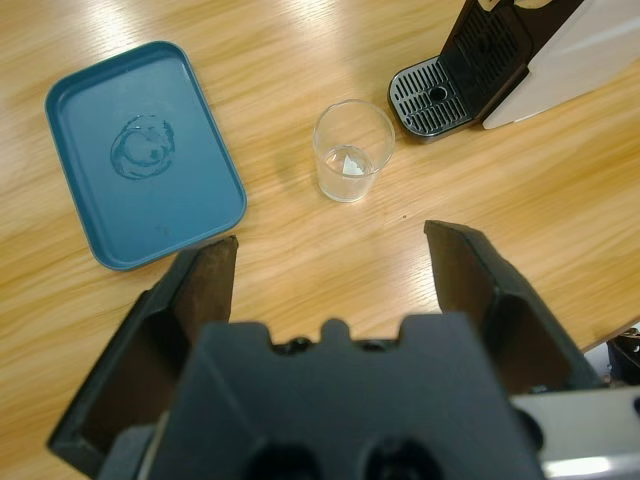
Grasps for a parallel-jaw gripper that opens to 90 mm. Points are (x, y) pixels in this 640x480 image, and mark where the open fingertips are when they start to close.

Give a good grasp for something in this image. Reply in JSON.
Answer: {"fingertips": [[308, 135], [394, 152]]}

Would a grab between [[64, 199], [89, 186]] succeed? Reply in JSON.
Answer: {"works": true}

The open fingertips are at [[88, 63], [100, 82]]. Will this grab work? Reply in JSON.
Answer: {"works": true}

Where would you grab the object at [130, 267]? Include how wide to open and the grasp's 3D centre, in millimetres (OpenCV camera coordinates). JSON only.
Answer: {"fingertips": [[202, 129], [226, 120]], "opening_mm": 29, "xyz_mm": [-129, -153, 339]}

